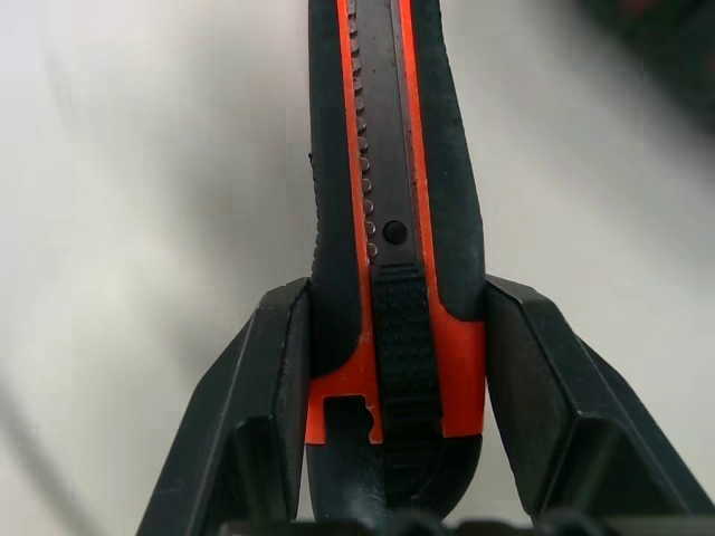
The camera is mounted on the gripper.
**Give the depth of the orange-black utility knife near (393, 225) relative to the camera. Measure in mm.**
89 mm

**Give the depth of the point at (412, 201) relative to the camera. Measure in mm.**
91 mm

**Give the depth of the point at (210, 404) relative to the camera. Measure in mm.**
63 mm

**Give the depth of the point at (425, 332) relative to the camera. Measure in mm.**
86 mm

